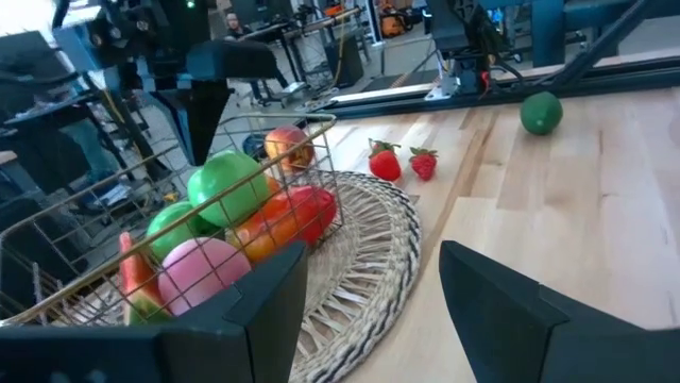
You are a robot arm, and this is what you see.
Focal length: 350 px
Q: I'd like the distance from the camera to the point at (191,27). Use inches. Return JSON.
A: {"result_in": 11.0}
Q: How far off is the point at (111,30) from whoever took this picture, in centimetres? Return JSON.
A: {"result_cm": 24.3}
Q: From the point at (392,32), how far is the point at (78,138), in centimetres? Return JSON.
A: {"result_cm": 360.7}
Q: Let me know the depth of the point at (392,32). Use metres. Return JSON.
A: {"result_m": 4.363}
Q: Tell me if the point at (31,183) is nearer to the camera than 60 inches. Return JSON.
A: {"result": false}
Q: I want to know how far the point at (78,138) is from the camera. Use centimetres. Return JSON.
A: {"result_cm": 289.5}
